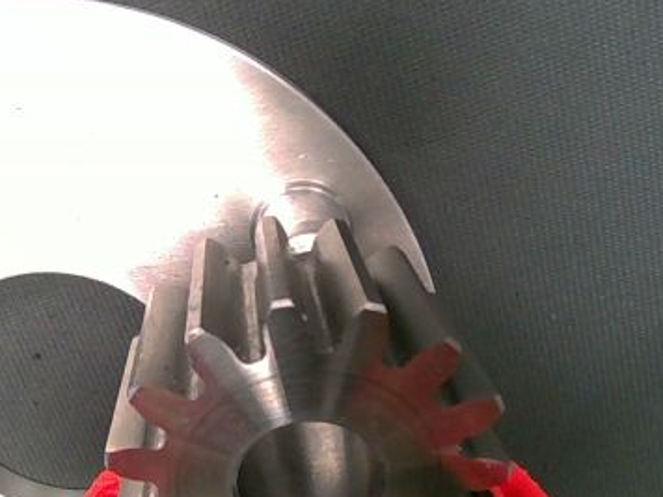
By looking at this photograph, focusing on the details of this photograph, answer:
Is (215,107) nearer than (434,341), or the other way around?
(434,341)

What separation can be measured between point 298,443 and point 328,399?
1.0 cm

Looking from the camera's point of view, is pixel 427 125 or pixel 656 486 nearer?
pixel 427 125

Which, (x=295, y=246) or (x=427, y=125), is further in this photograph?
(x=427, y=125)

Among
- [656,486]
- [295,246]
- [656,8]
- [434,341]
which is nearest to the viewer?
[434,341]

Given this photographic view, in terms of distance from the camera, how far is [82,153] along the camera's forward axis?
0.112 meters

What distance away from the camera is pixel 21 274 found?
0.402 ft

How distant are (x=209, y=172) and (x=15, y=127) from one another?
3.2cm

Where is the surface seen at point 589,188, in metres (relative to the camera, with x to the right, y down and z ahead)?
(0.044, -0.010, 0.130)

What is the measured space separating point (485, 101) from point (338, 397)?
69mm

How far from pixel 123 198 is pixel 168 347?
47mm

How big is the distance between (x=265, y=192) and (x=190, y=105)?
0.018 m

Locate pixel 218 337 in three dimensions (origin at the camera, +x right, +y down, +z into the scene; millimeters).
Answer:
(-11, 9, 69)

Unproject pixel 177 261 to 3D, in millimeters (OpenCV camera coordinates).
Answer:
(-26, 2, 120)

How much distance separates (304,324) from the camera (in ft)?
0.230

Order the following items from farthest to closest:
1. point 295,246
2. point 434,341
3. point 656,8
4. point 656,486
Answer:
point 656,486, point 656,8, point 295,246, point 434,341

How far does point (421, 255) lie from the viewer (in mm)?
127

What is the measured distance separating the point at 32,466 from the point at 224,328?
0.089 metres

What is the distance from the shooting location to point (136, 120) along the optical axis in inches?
4.40

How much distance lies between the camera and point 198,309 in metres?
0.073

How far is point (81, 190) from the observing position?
11.4 centimetres

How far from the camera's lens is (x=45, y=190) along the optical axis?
114mm

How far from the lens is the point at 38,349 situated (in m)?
0.128
